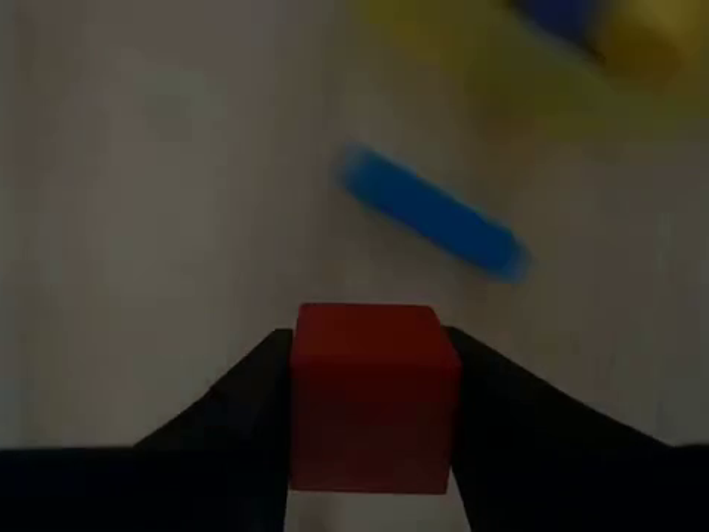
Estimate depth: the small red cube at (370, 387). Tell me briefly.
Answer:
Roughly 0.083 metres from the viewpoint.
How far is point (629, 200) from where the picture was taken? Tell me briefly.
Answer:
About 0.178 metres.
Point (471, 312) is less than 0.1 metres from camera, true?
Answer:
no
